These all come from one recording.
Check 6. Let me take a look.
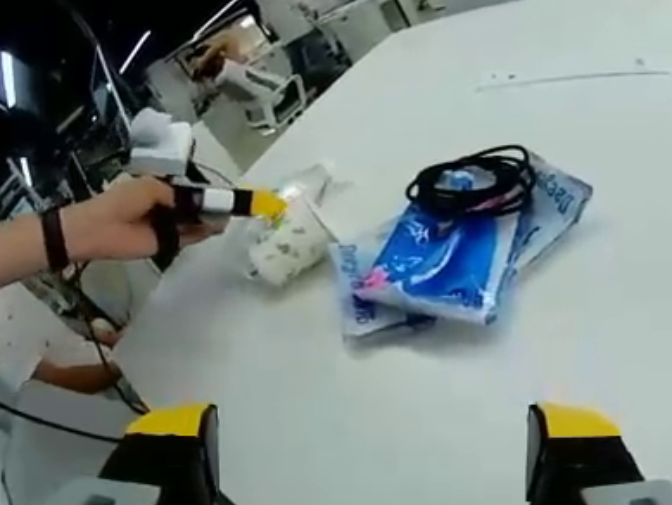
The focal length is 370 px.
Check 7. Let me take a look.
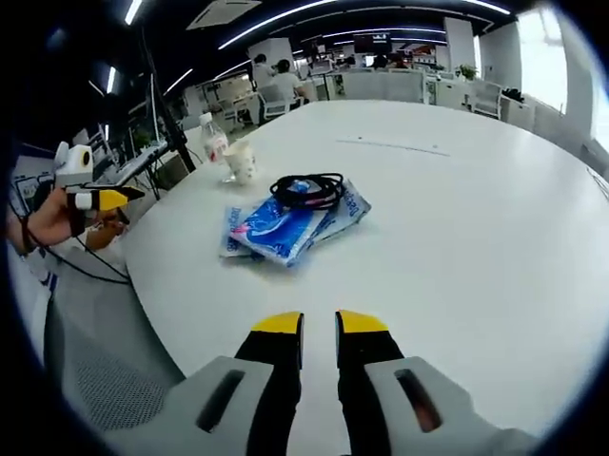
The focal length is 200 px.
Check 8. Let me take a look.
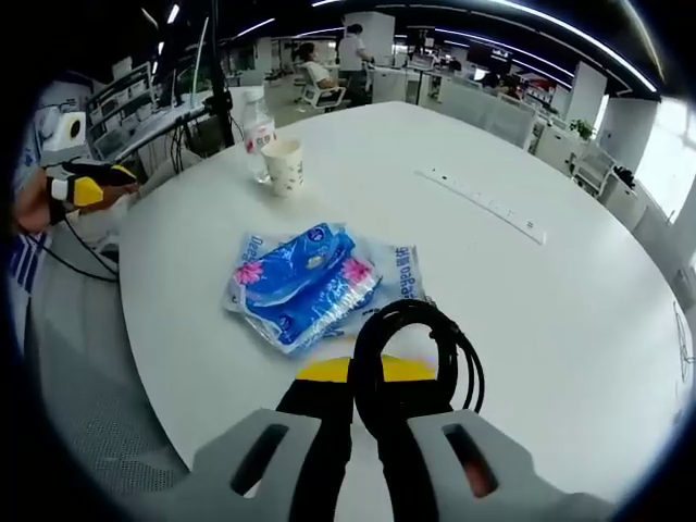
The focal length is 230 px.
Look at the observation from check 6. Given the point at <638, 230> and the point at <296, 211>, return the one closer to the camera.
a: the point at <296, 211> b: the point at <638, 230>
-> b
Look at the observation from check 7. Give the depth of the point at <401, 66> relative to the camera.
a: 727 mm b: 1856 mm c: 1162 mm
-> b
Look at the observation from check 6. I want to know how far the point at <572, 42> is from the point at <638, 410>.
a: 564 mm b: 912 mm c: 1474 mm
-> a
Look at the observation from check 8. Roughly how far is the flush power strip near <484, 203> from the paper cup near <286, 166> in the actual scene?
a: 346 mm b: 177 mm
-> a
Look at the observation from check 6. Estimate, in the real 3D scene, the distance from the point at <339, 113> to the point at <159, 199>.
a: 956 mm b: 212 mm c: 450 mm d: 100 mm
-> c
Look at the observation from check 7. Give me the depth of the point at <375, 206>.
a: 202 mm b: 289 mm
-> b
